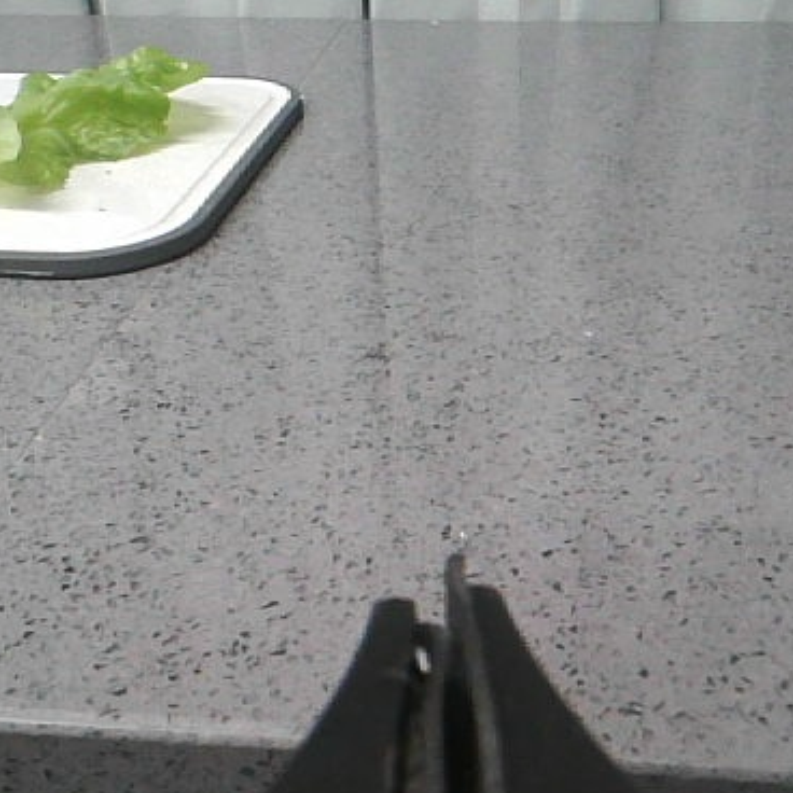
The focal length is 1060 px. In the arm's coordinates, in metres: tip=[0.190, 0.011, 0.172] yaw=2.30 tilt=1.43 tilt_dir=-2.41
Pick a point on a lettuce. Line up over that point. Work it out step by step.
Lettuce: pixel (104, 110)
Spot straight below the gripper: below the picture
Gap right in the picture ≈ -0.144 m
Gap up in the picture ≈ 0.384 m
Picture right, in the arm's axes = (cos(yaw), sin(yaw)) = (cos(2.30), sin(2.30)) = (-0.666, 0.746)
Picture up, in the arm's axes = (-sin(yaw), cos(yaw)) = (-0.746, -0.666)
Move = gap right * picture right + gap up * picture up = -0.144 * (-0.666, 0.746) + 0.384 * (-0.746, -0.666) = (-0.191, -0.363) m
Goal = tip + move = (0.190, 0.011) + (-0.191, -0.363) = (-0.001, -0.352) m
Length of the move = sqrt((-0.191)^2 + (-0.363)^2) = 0.410 m
Lined up to begin with (within 0.02 m)? 0.410 >= 0.02, so no
